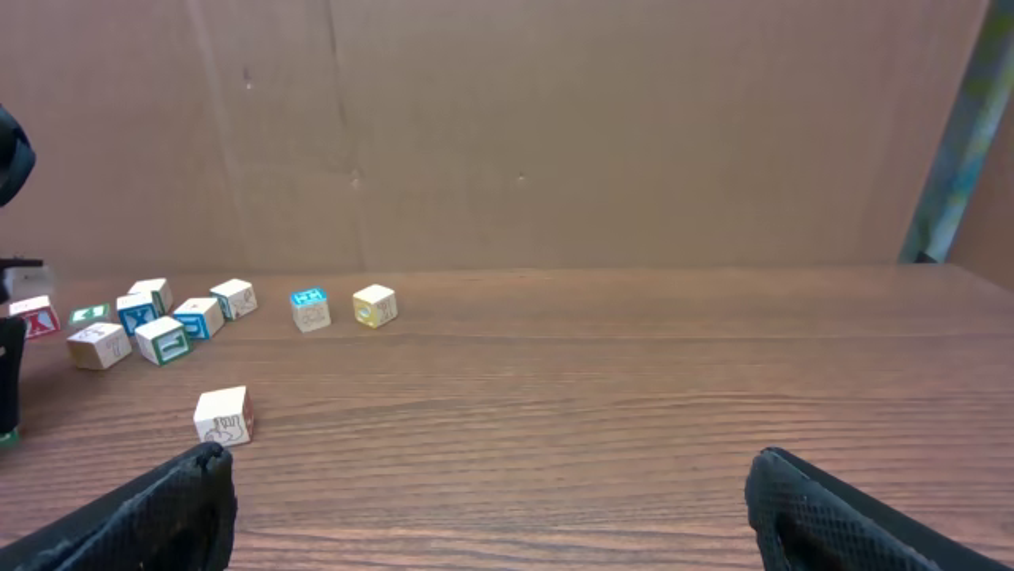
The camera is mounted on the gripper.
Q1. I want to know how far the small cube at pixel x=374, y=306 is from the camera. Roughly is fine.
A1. Approx. 0.50 m

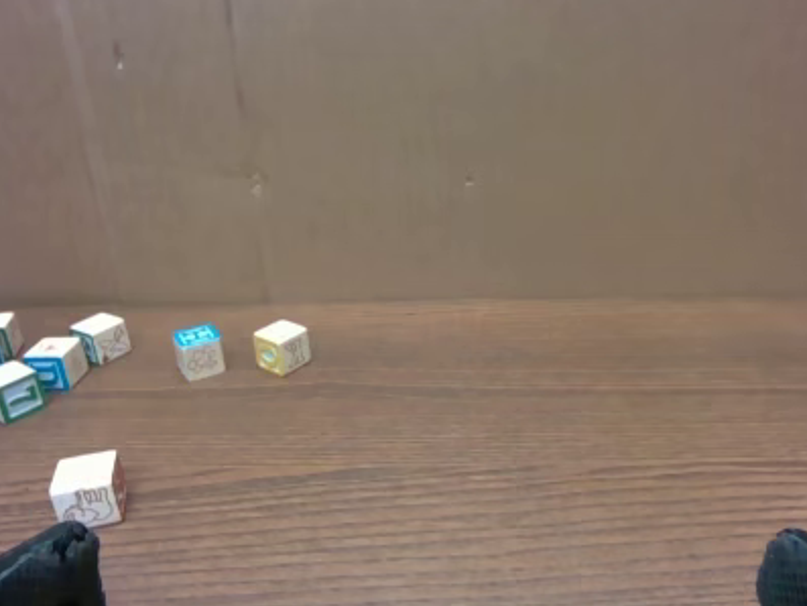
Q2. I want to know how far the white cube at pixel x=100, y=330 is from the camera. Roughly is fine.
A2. Approx. 0.52 m

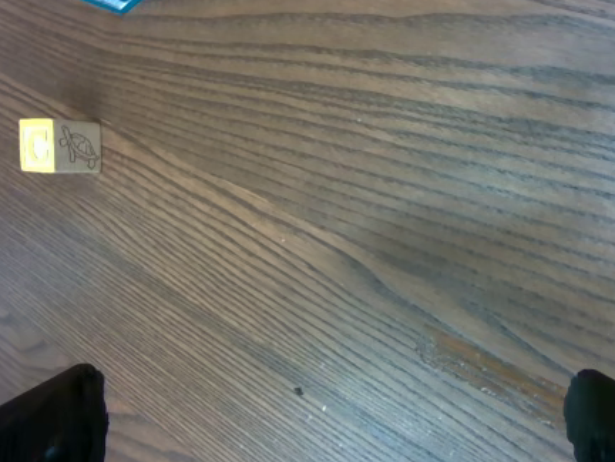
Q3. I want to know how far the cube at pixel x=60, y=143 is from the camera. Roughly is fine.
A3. Approx. 0.26 m

